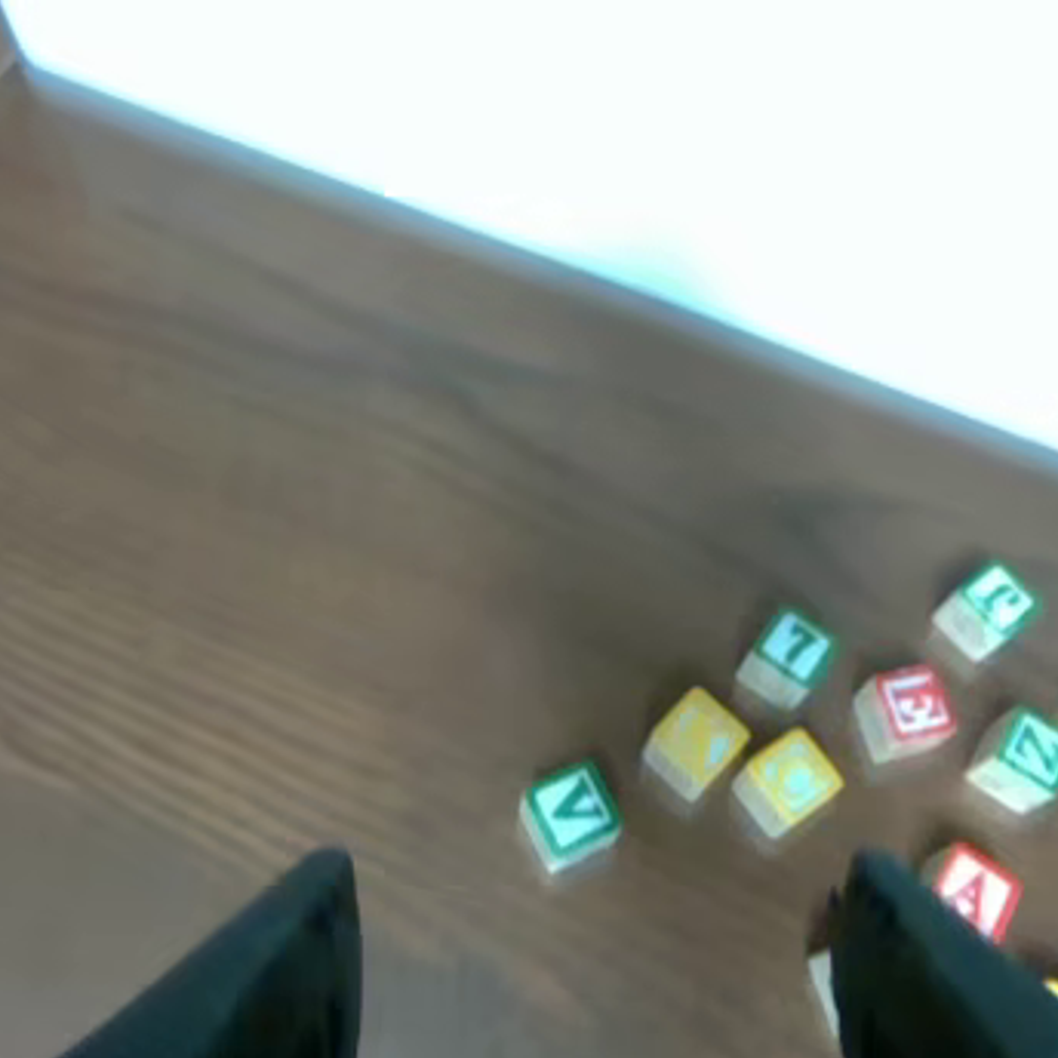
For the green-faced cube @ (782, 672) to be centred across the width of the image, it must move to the left.
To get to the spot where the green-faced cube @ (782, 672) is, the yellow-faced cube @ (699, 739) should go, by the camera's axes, 37 mm right, 25 mm up and 17 mm forward.
